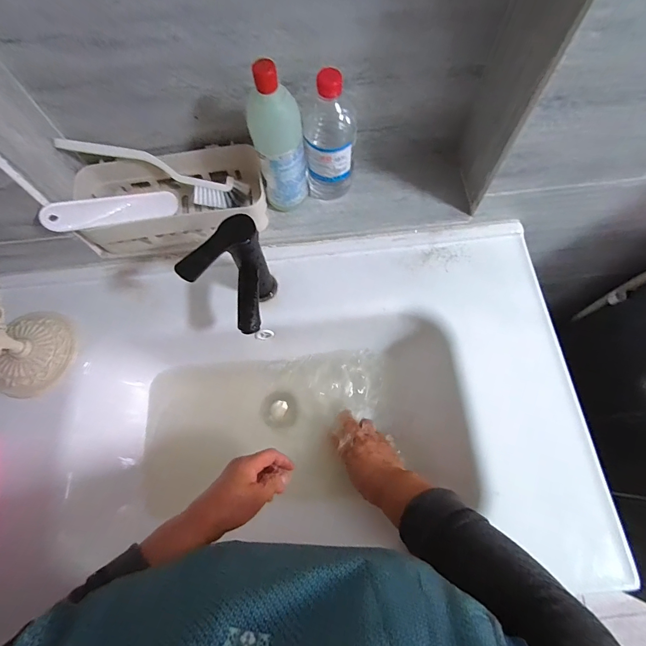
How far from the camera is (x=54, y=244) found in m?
0.529

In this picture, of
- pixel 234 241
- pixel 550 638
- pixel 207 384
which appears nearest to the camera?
pixel 550 638

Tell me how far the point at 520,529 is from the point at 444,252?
409 mm

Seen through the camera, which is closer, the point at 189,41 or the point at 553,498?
the point at 189,41

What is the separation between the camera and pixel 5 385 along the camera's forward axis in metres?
0.509

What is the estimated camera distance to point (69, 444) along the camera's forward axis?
20.00 inches

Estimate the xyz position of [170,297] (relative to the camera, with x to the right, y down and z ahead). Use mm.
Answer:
(-242, -40, 572)

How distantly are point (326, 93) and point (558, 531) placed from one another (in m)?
0.612

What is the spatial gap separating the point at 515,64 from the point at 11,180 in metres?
0.578

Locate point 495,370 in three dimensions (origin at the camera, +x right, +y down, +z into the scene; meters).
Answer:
(0.263, 0.073, 0.550)

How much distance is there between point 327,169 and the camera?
483 mm

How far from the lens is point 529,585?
0.933 feet

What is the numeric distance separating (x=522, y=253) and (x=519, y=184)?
107 mm

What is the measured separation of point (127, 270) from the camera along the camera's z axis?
0.560 m

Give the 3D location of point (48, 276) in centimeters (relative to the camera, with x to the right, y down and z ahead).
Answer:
(-42.0, -7.1, 55.2)

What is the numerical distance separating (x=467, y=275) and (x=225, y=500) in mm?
449

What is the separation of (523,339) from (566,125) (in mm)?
275

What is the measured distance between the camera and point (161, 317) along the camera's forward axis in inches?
22.64

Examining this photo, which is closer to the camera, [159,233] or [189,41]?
[189,41]

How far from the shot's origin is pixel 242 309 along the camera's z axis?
17.43 inches

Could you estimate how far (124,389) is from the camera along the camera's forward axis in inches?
22.08

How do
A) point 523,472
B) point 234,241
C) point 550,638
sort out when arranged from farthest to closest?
point 523,472 → point 234,241 → point 550,638

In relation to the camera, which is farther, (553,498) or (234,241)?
(553,498)
